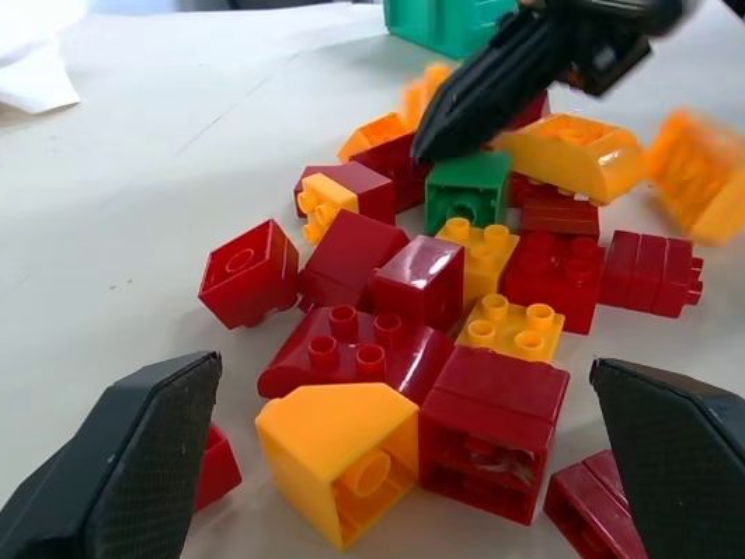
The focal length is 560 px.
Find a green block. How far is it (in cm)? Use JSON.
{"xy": [467, 190], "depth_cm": 22.8}
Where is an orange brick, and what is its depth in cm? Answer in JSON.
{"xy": [712, 167], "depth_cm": 22.0}
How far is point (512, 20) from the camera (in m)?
0.229
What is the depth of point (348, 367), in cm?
16.3
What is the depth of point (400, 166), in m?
0.264
